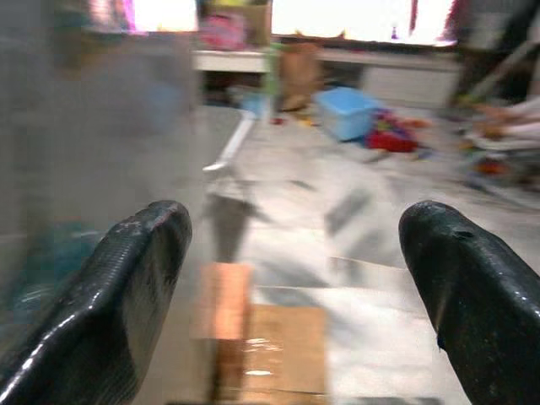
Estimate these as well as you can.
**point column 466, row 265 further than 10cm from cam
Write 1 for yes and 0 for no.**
0

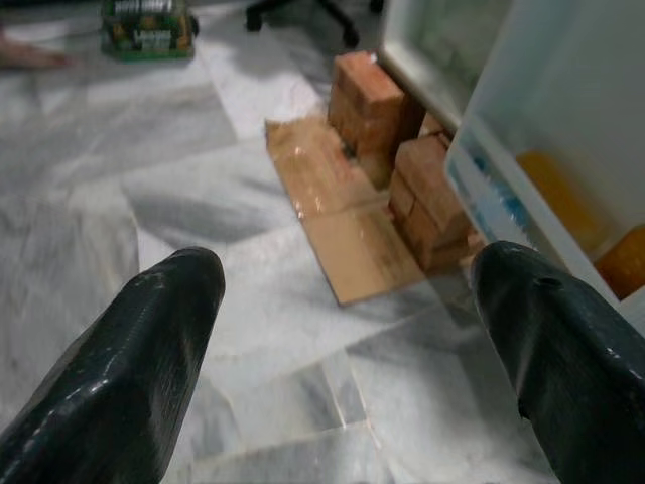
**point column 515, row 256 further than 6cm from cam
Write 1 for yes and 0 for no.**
1

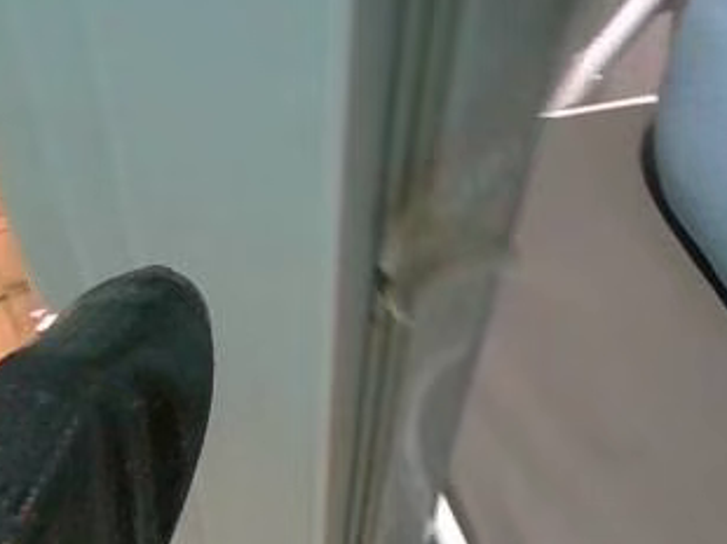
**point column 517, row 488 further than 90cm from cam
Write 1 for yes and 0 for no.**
0

